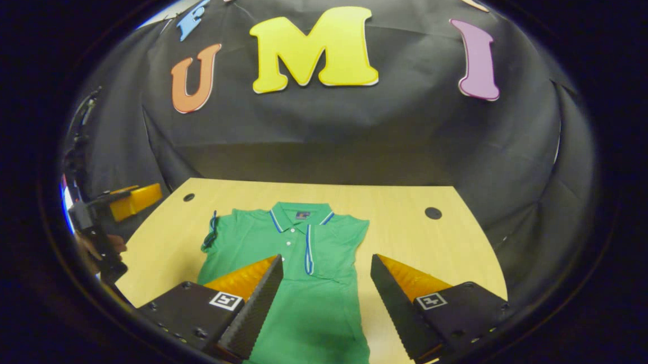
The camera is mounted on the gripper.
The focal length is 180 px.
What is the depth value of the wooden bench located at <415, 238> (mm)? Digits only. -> 379
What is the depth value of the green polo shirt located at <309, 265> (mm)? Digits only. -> 328
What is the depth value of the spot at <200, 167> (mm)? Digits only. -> 640
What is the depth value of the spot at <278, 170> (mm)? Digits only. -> 597
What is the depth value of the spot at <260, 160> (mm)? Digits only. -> 575
